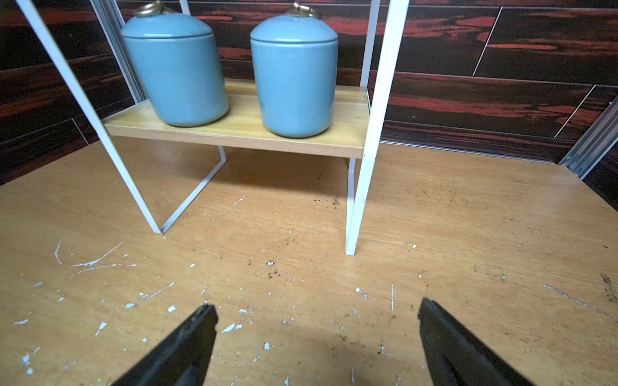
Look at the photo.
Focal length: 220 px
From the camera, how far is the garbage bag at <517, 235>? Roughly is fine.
I can't find the garbage bag in this picture.
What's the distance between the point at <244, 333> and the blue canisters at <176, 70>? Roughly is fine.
roughly 0.25 m
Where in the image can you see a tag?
This image doesn't seem to have a tag in it.
